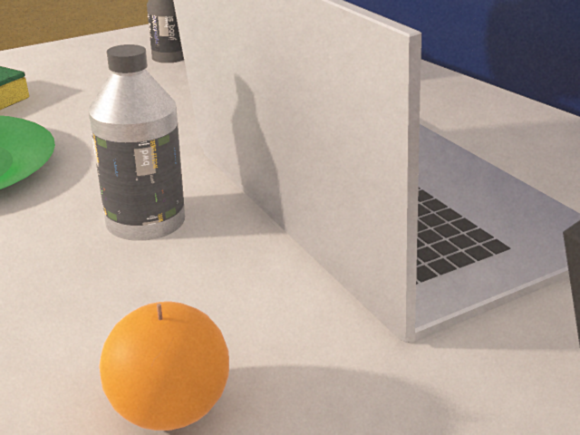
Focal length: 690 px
What's the depth of pixel x=398, y=108 in this frame in m? -> 0.383
depth from camera for the bottle at x=137, y=149
Measure in m. -> 0.543
Find the distance between pixel x=180, y=61 and the camera. Measure in m. -> 0.978
Estimate the camera's range to pixel x=161, y=422. Measure in m. -> 0.385
Along the viewing direction, how far away is the laptop at x=352, y=161 in m? -> 0.450
